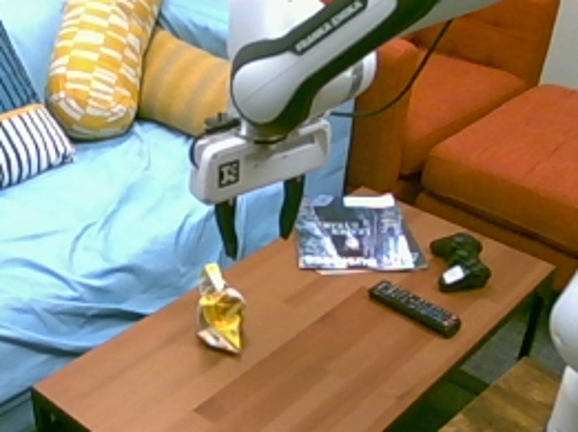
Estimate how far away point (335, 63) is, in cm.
83.4
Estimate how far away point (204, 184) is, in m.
1.051
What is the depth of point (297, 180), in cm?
114.7
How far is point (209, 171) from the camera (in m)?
1.044
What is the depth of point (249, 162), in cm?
107.4
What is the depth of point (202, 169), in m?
1.044
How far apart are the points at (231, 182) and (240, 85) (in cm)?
19.0
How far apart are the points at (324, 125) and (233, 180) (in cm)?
14.1
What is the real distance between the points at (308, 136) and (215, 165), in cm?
14.5
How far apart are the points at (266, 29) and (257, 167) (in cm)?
17.8
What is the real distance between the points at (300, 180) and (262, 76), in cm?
28.6
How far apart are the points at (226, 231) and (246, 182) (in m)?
0.076
